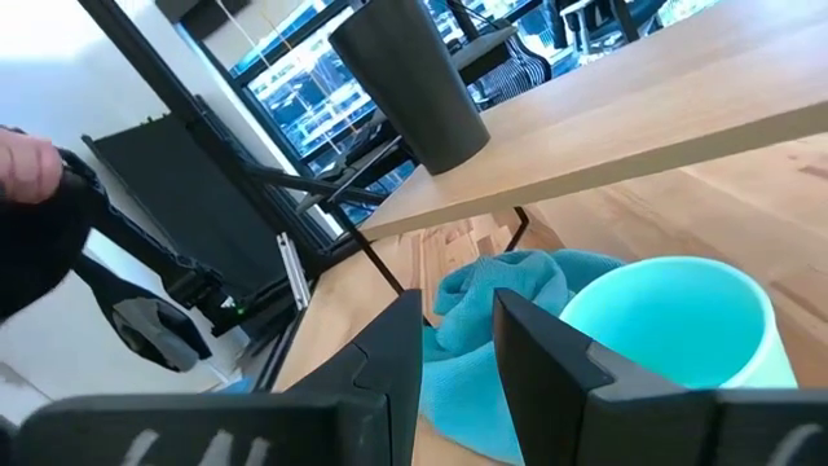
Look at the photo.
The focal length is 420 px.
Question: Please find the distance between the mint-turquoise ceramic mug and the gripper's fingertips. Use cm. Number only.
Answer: 16.1

